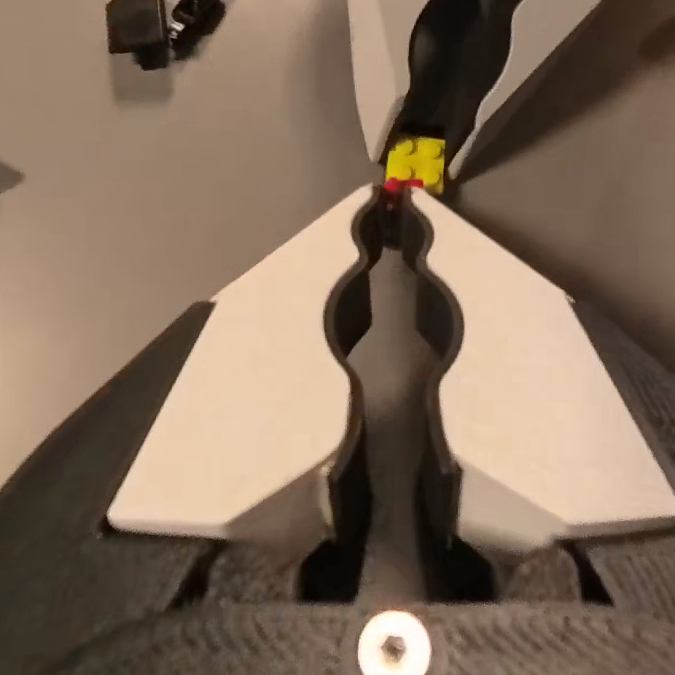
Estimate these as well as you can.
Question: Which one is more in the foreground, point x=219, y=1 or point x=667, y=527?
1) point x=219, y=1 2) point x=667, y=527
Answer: 2)

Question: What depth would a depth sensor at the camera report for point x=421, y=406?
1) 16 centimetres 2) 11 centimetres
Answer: 1)

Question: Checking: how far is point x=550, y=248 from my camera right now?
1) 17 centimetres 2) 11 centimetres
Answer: 1)

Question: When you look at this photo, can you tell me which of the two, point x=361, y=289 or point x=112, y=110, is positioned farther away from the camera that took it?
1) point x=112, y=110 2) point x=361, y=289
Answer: 1)

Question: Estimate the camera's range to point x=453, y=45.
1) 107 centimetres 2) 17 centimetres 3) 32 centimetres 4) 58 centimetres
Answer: 2)

